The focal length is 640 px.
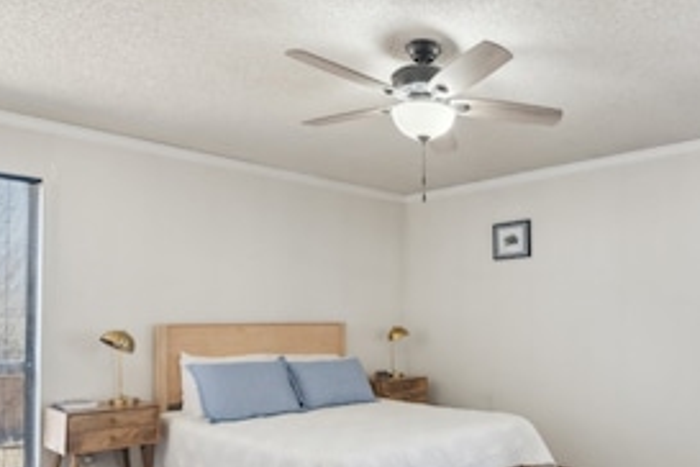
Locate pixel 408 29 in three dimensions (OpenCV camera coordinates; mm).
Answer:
(279, -817, 2753)

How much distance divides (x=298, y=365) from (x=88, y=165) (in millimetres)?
1851

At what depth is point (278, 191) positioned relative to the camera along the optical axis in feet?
17.9

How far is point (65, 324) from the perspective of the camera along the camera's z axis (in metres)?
4.42

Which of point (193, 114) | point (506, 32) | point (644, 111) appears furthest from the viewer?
point (193, 114)

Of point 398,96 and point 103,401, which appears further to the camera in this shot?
point 103,401

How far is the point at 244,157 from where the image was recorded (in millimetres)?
5152

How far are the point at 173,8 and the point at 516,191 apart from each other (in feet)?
10.5

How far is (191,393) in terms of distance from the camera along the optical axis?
4.39 meters

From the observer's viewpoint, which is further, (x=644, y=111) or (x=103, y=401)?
(x=103, y=401)

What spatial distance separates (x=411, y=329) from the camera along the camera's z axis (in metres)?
6.02

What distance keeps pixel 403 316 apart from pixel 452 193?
1.27 m

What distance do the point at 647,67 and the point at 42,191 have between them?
3.60 m

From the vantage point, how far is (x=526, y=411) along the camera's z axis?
4.92 meters

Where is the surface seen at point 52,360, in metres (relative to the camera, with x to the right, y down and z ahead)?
(-1.74, 0.82, 4.33)

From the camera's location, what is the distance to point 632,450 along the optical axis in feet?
13.5

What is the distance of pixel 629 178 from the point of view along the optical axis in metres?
4.39

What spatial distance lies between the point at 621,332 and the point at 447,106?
248 centimetres

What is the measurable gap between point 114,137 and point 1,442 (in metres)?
2.00

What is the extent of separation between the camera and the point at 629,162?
4402 mm

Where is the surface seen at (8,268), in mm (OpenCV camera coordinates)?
(-1935, 258, 4348)

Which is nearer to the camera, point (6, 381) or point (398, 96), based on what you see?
point (398, 96)

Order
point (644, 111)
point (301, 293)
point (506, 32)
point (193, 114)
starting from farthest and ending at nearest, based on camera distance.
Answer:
point (301, 293) → point (193, 114) → point (644, 111) → point (506, 32)
